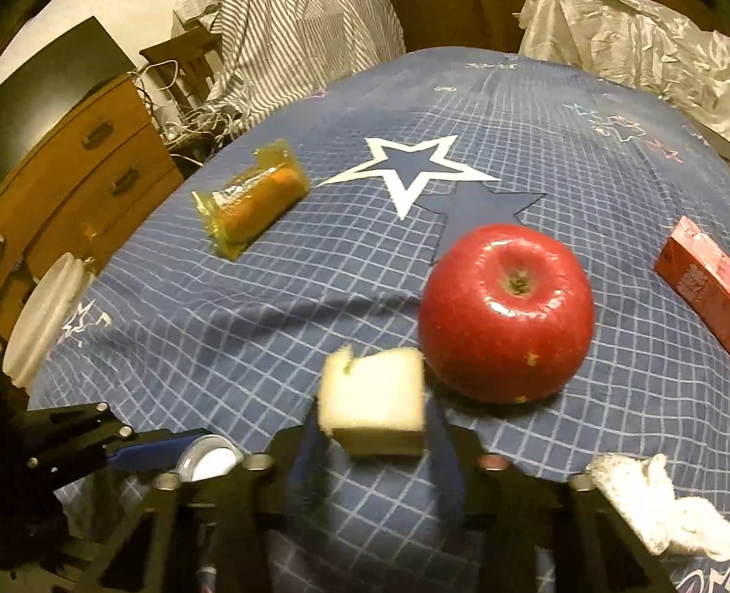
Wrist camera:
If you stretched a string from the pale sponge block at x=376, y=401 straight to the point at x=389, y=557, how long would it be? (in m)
My estimate is 0.070 metres.
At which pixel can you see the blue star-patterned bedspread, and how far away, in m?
x=225, y=333, 0.174 metres
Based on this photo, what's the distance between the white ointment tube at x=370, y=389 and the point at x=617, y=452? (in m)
This photo doesn't show any white ointment tube.
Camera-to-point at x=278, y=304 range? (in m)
Somewhere near 0.178 metres.
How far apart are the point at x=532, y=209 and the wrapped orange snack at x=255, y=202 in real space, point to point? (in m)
About 0.212 metres apart.
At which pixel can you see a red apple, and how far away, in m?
x=507, y=313, 0.096 metres
